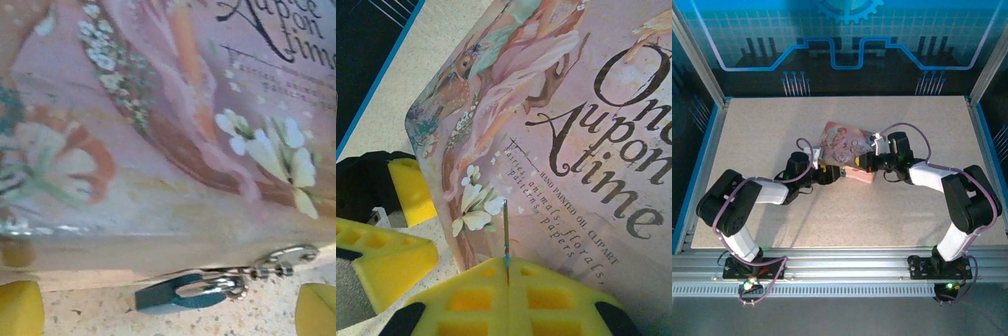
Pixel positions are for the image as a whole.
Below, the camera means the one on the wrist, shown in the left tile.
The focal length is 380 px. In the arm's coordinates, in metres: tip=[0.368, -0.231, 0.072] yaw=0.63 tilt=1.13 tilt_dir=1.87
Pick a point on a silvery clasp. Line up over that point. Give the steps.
Silvery clasp: pixel (289, 255)
Going straight down, the gripper lands at: (75, 329)
Gap right in the picture ≈ 0.025 m
Gap up in the picture ≈ 0.012 m
Picture right, in the arm's axes = (cos(yaw), sin(yaw)) = (cos(0.63), sin(0.63)) = (0.808, 0.589)
Picture up, in the arm's axes = (-sin(yaw), cos(yaw)) = (-0.589, 0.808)
Move = gap right × picture right + gap up × picture up = 0.025 × (0.808, 0.589) + 0.012 × (-0.589, 0.808) = (0.013, 0.024) m
New position = tip + move = (0.368, -0.231) + (0.013, 0.024) = (0.381, -0.207) m
Distance to move = √(0.013² + 0.024²) = 0.027 m
Lined up already (within 0.02 m)? 0.027 ≥ 0.02, so no
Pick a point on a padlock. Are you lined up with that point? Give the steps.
Padlock: pixel (178, 292)
Going straight down, the gripper lands at: (75, 329)
Gap right in the picture ≈ 0.014 m
Gap up in the picture ≈ 0.007 m
Picture right, in the arm's axes = (cos(yaw), sin(yaw)) = (cos(0.63), sin(0.63)) = (0.808, 0.589)
Picture up, in the arm's axes = (-sin(yaw), cos(yaw)) = (-0.589, 0.808)
Move = gap right × picture right + gap up × picture up = 0.014 × (0.808, 0.589) + 0.007 × (-0.589, 0.808) = (0.007, 0.014) m
New position = tip + move = (0.368, -0.231) + (0.007, 0.014) = (0.375, -0.217) m
Distance to move = √(0.007² + 0.014²) = 0.016 m
Lined up (within 0.02 m)? 0.016 < 0.02, so yes
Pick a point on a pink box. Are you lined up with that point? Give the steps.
Pink box: pixel (144, 79)
Going straight down, the gripper lands at: (75, 329)
Gap right in the picture ≈ -0.026 m, ignoring height (the point only appears right of the landing spot because of the viewpoint)
Gap up in the picture ≈ 0.039 m
Picture right, in the arm's axes = (cos(yaw), sin(yaw)) = (cos(0.63), sin(0.63)) = (0.808, 0.589)
Picture up, in the arm's axes = (-sin(yaw), cos(yaw)) = (-0.589, 0.808)
Move = gap right × picture right + gap up × picture up = -0.026 × (0.808, 0.589) + 0.039 × (-0.589, 0.808) = (-0.044, 0.016) m
New position = tip + move = (0.368, -0.231) + (-0.044, 0.016) = (0.324, -0.215) m
Distance to move = √((-0.044)² + 0.016²) = 0.047 m
Lined up (within 0.02 m)? 0.047 ≥ 0.02, so no
